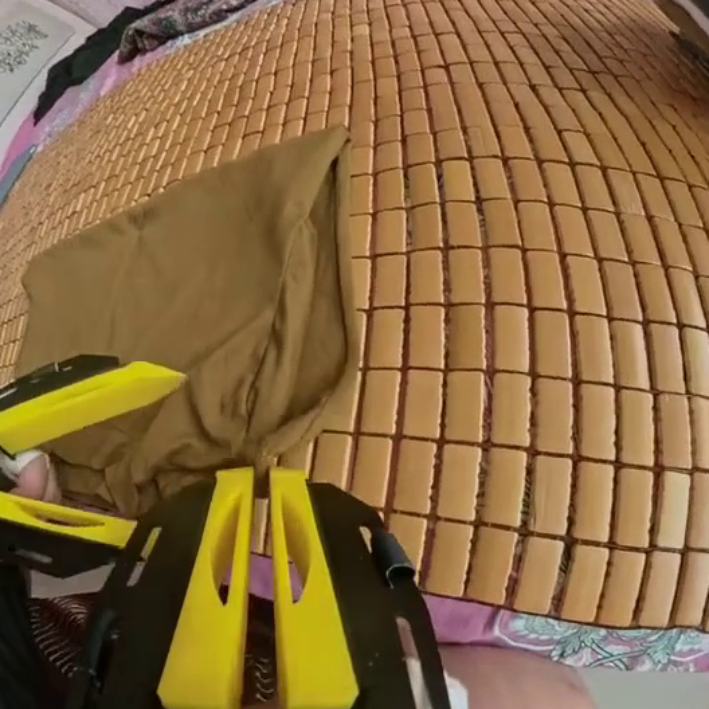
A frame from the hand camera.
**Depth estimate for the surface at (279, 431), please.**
21.7 cm

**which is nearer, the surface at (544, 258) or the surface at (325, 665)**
the surface at (325, 665)

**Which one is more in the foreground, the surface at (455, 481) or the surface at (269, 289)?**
the surface at (455, 481)

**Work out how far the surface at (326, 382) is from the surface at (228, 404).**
6.4 cm

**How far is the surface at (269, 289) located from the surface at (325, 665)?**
24.1 cm

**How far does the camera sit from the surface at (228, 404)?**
22.9 cm

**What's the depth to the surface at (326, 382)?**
22.7 cm

